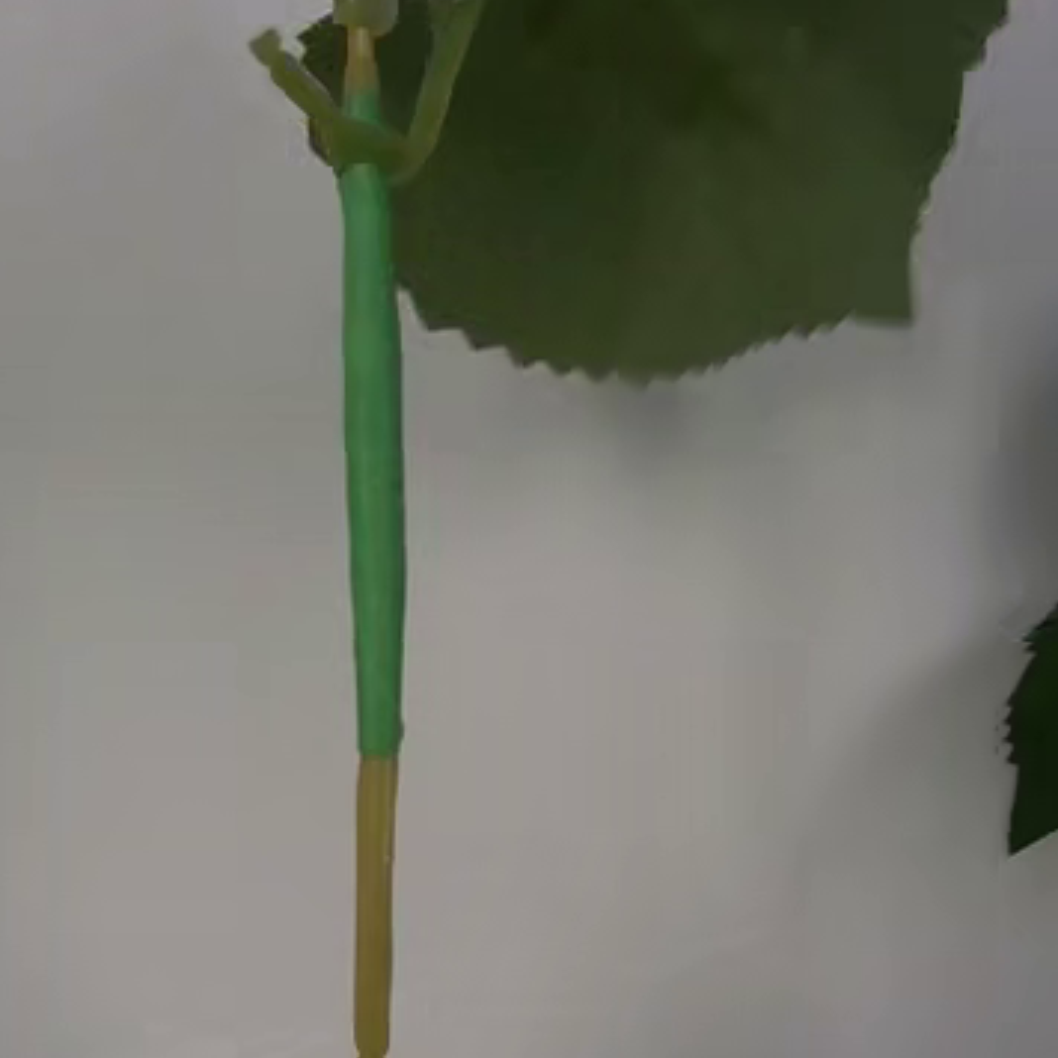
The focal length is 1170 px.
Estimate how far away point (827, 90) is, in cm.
19.6
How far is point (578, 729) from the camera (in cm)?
22.1
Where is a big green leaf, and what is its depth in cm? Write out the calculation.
Position in the image: (1050, 717)
Edges: (1050, 616), (1050, 833)
Span in the image = 833 - 616 = 217 px
Physical span: about 4.0 cm
Distance from the camera = focal length * physical span / span in the image = 1170 * 4.0 / 217 = 21.6 cm
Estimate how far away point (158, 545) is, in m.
0.231
